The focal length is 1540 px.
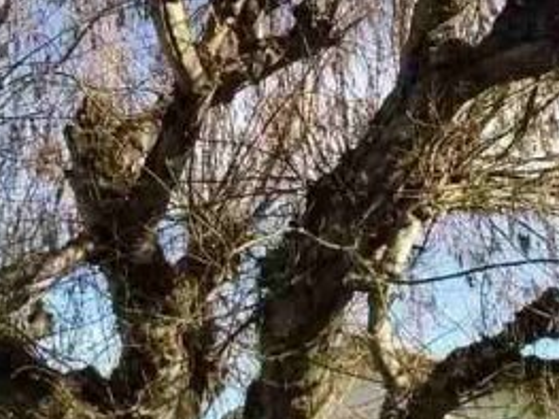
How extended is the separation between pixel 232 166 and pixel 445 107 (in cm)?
130

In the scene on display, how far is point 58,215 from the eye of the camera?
24.5 feet

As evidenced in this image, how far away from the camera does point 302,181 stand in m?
6.84

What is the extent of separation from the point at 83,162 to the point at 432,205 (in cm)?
168

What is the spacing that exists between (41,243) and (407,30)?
6.57 ft

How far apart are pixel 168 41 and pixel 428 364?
189 cm

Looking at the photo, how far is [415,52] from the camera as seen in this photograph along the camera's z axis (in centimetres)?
637

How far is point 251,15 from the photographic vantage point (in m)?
7.57

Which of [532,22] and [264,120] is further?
[264,120]

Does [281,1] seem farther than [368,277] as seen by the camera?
Yes

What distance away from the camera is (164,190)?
6877mm

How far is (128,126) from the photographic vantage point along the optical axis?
7.30m

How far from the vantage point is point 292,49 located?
7.35m

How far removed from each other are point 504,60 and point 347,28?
1.46m

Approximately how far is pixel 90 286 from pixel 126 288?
314 millimetres

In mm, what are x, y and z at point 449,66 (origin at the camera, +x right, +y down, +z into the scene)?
(690, -578, 6234)

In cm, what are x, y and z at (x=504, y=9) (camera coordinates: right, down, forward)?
(91, -81, 621)

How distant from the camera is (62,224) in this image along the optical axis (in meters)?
7.43

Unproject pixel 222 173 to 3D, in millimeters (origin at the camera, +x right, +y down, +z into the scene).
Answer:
(-269, -169, 7184)

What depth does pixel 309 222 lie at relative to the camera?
257 inches
